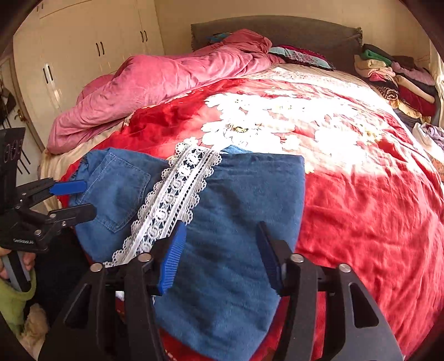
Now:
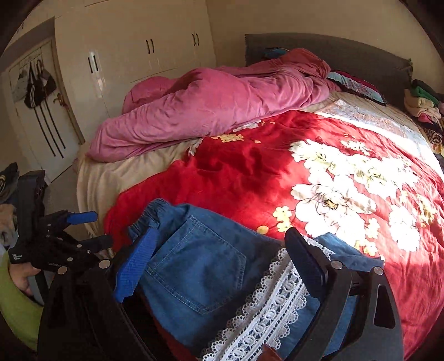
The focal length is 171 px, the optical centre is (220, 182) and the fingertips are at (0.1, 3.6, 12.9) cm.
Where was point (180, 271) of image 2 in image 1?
[99, 196]
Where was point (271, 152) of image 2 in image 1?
[188, 105]
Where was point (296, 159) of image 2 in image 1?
[209, 105]
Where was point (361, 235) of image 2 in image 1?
[276, 149]
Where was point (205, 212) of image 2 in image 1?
[122, 151]
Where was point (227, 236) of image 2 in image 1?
[137, 163]
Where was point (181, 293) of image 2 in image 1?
[100, 215]
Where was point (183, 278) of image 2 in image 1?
[101, 201]
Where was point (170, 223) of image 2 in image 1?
[96, 163]
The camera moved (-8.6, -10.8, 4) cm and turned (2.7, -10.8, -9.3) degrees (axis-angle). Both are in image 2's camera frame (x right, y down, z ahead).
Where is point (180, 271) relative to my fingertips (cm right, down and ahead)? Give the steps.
Same point in image 1: (99, 196)
Lens distortion: too large to triangulate
Estimated depth ≈ 19.1 cm
Right of the camera ≈ -5.1 cm
Down from the camera ≈ 11.3 cm
Offset = (right, down, depth) - fingertips = (-5.1, 11.3, 19.1) - (0.1, 3.6, 12.9) = (-5.2, 7.7, 6.2) cm
Between the fingers? no
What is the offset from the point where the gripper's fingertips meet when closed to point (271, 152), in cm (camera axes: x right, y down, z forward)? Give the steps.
Same point in image 1: (188, 105)
Lens distortion: too large to triangulate
Estimated depth ≈ 35.1 cm
Right of the camera ≈ 11.0 cm
Down from the camera ≈ -6.5 cm
Offset = (right, down, depth) - fingertips = (11.0, -6.5, 35.1) - (0.1, 3.6, 12.9) = (10.9, -10.1, 22.2) cm
Between the fingers? no
